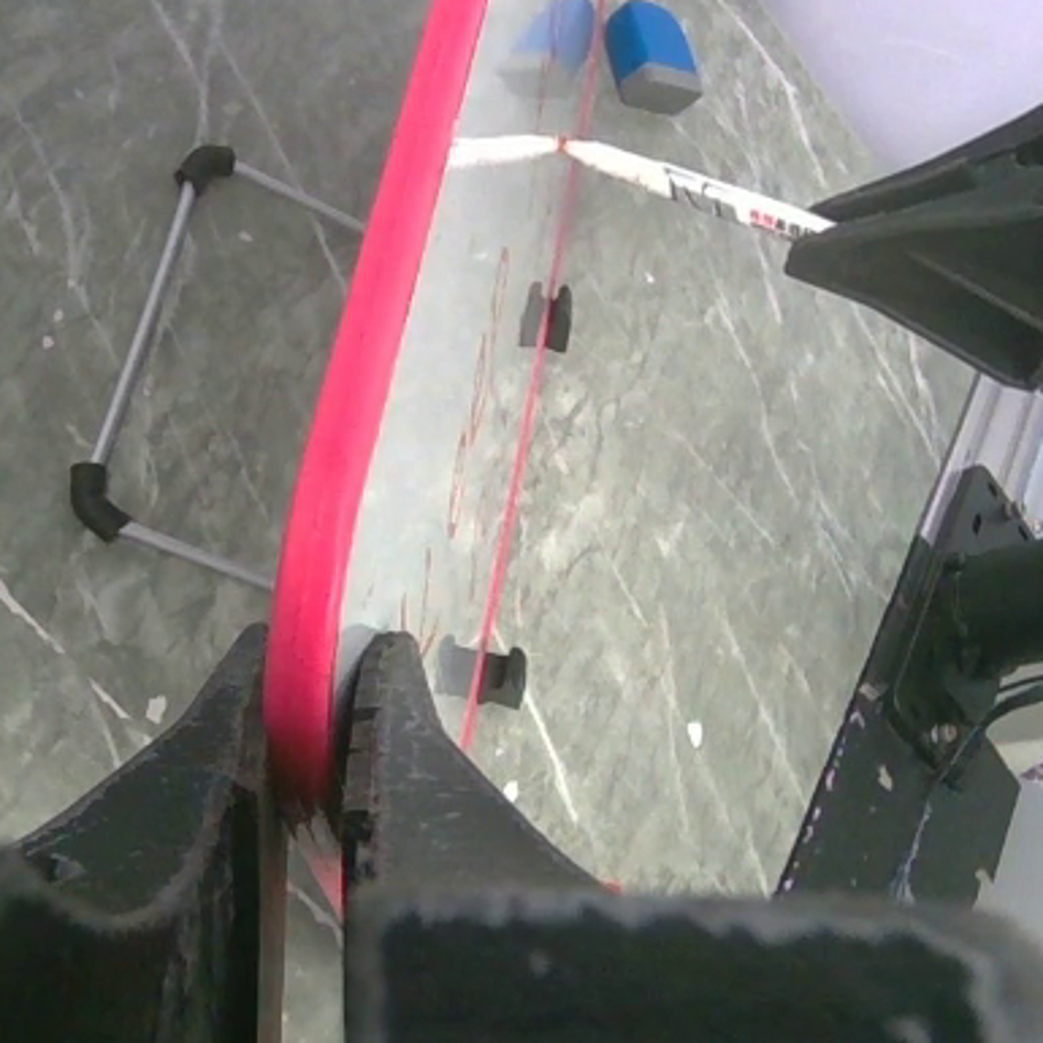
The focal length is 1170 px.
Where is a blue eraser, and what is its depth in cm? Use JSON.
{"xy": [646, 44], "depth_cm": 58.1}
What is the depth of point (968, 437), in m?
0.69
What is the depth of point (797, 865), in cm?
50.8
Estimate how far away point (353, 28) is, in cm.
49.3
